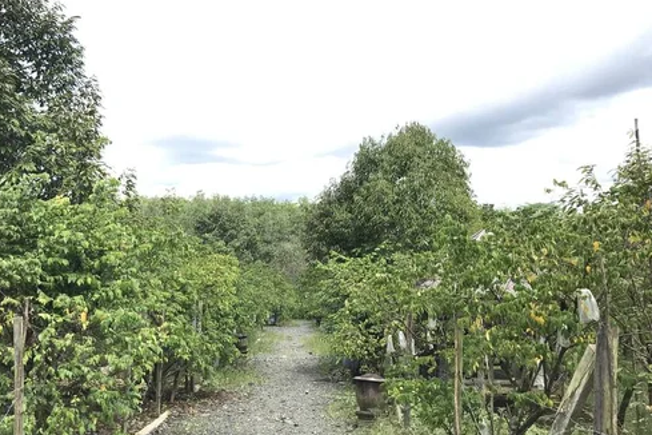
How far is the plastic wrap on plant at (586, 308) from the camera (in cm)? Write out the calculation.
Edges: (584, 288), (590, 323)
True size ≈ 21.4 cm
Apparent size = √((590 - 584)² + (323 - 288)²) = 36 px
Focal length ≈ 510 px
Depth = focal length × true size / apparent size = 510 × 21.4 / 36 = 303.2 cm
